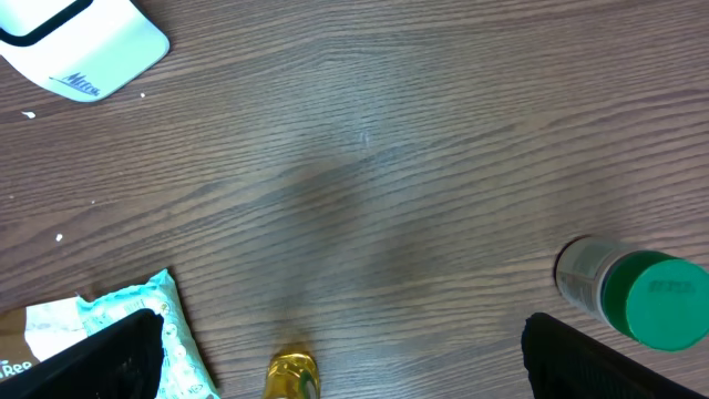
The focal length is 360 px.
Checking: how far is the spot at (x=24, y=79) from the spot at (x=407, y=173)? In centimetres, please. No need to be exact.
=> Measured in 3D, the distance from the spot at (x=24, y=79) to the spot at (x=407, y=173) is 33 cm.
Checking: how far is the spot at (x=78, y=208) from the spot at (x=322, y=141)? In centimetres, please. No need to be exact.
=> Measured in 3D, the distance from the spot at (x=78, y=208) to the spot at (x=322, y=141) is 22 cm.
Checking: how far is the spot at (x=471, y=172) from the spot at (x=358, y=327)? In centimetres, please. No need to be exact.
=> Measured in 3D, the distance from the spot at (x=471, y=172) to the spot at (x=358, y=327) is 17 cm.
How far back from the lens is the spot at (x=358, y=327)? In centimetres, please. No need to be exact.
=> The camera is separated from the spot at (x=358, y=327) by 32 cm.
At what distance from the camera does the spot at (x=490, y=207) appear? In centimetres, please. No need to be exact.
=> Judging by eye, the spot at (x=490, y=207) is 32 cm from the camera.
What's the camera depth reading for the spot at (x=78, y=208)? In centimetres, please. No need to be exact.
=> The distance between the lens and the spot at (x=78, y=208) is 30 cm.
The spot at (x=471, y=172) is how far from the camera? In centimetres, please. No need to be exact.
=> The distance from the camera to the spot at (x=471, y=172) is 31 cm.
